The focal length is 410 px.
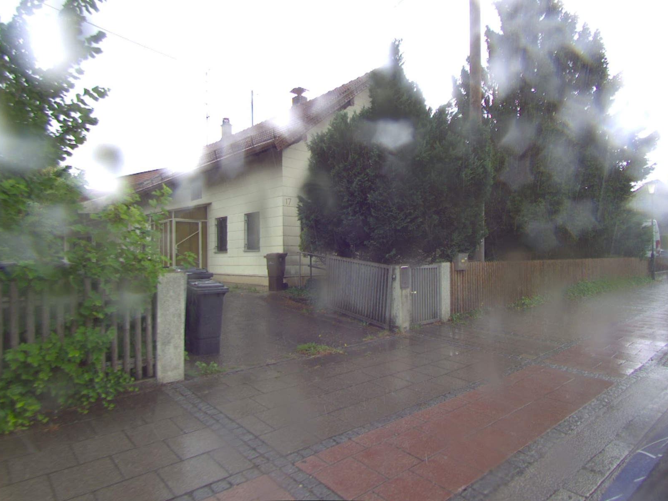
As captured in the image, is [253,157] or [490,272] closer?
[490,272]

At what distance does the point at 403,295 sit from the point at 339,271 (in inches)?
63.2

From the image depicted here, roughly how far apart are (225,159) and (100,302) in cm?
885

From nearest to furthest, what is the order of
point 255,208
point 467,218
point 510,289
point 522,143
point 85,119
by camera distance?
point 85,119 < point 467,218 < point 510,289 < point 255,208 < point 522,143

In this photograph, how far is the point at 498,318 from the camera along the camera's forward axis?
351 inches

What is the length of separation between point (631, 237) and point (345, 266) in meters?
14.5

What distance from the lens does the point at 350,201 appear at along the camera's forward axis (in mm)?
7893

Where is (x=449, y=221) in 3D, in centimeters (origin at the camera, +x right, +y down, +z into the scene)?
(225, -55, 820)

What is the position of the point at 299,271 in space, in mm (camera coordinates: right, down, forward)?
(-980, 558, 11691)

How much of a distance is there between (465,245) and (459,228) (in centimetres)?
58

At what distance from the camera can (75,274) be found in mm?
3748

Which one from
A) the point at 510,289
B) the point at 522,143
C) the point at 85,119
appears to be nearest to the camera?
the point at 85,119

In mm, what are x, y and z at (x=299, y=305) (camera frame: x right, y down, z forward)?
(-721, 1111, 8616)

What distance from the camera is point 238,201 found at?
42.8ft

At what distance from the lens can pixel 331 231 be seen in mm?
8741

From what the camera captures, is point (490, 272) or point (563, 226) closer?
point (490, 272)

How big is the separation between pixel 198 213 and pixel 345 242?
7.31 meters

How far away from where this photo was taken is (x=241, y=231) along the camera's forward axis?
1291cm

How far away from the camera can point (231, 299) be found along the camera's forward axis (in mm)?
9003

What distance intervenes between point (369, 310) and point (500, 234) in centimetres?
1178

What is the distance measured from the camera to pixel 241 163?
12.9m

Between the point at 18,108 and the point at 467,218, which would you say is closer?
the point at 18,108

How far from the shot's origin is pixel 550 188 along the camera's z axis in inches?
492
